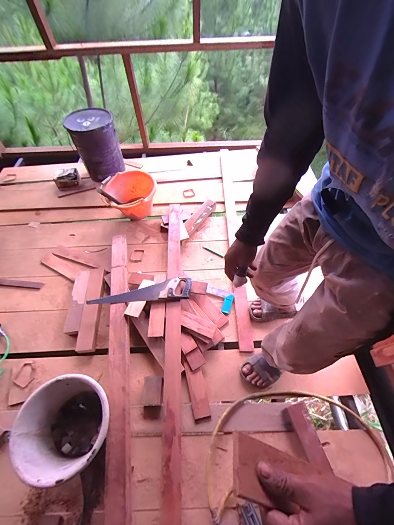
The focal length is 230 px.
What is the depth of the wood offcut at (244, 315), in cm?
109.3
